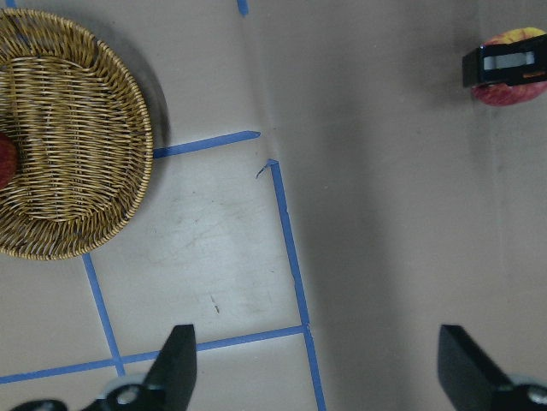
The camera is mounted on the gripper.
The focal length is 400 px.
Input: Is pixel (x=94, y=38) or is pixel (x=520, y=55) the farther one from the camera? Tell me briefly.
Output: The more distant is pixel (x=94, y=38).
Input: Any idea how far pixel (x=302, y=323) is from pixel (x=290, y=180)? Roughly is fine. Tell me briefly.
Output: Straight line: 171 mm.
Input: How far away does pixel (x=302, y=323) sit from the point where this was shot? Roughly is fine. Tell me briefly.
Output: 474 mm or so.
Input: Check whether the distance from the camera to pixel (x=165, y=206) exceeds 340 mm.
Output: yes
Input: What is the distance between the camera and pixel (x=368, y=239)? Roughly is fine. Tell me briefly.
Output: The depth is 453 mm.
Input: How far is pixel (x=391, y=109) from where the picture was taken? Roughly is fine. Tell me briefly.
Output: The depth is 423 mm.
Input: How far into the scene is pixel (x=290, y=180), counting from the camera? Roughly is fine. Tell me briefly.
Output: About 441 mm from the camera.
